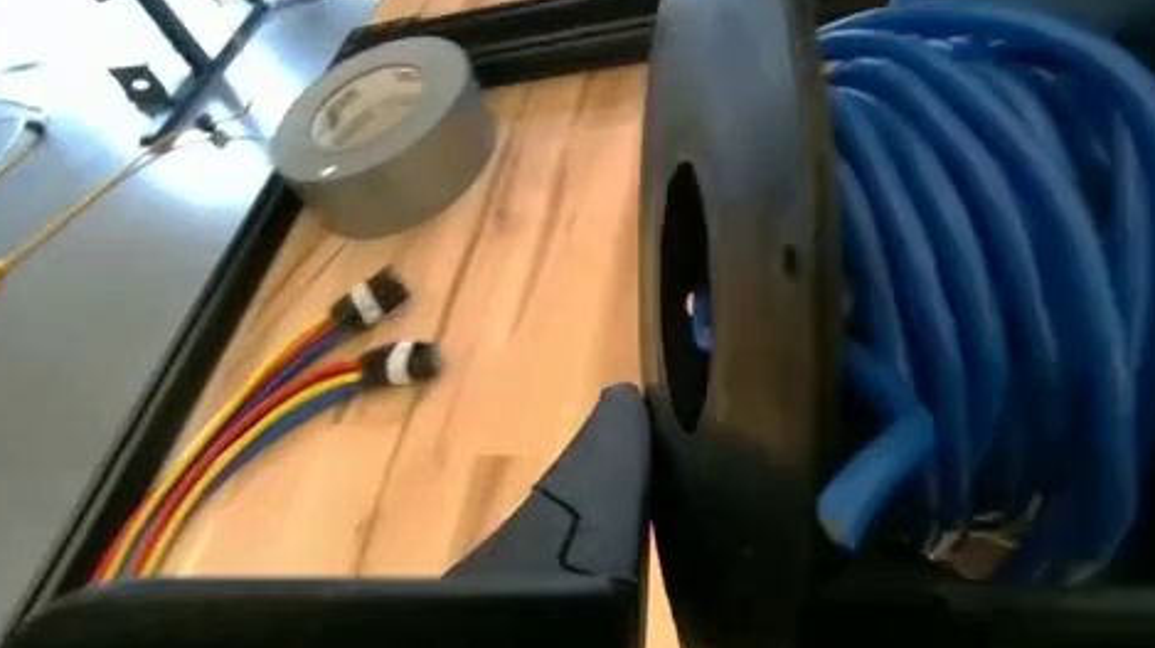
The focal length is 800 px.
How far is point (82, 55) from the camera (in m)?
3.370
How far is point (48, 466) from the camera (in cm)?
170.6
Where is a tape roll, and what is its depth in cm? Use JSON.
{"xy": [387, 129], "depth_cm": 48.2}
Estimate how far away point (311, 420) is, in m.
0.410
